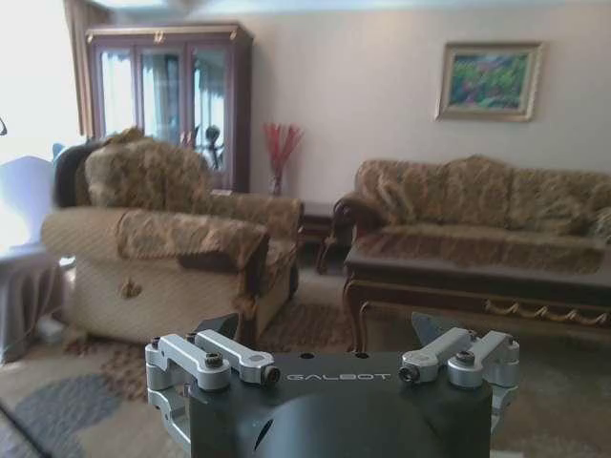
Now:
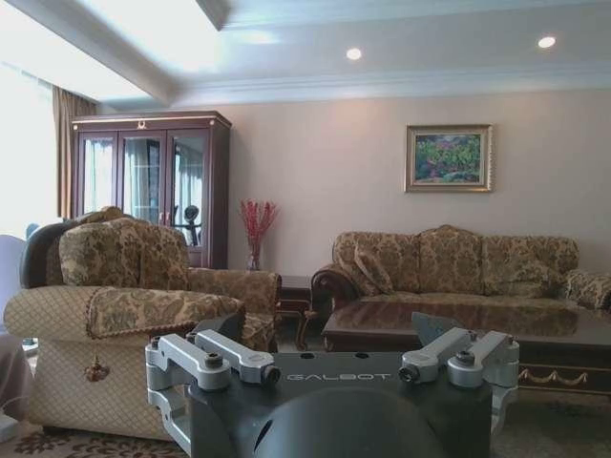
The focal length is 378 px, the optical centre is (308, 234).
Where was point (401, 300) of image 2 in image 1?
[422, 231]
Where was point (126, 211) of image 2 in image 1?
[147, 130]
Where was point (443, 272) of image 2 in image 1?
[468, 204]
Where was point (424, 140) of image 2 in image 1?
[463, 60]
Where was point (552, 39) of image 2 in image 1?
out of view
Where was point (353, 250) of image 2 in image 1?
[377, 179]
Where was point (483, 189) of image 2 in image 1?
[522, 117]
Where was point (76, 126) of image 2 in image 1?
[91, 37]
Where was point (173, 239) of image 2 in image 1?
[196, 164]
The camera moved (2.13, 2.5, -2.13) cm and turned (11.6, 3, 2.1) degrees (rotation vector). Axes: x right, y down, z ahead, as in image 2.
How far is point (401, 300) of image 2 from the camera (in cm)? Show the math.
In image 1: (422, 231)
Lens distortion: small
Corrected for the turn = (422, 231) rotated by (-11.6, -3, -2.1) degrees = (404, 304)
Shift in y = 304 - 300 = 4 px, too small to triangulate
Depth ≈ 275.1 cm
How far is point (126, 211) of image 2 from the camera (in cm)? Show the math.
In image 1: (147, 130)
Lens distortion: small
Corrected for the turn = (147, 130) rotated by (-11.6, -3, -2.1) degrees = (126, 214)
Shift in y = 214 - 211 = 3 px, too small to triangulate
Depth ≈ 365.5 cm
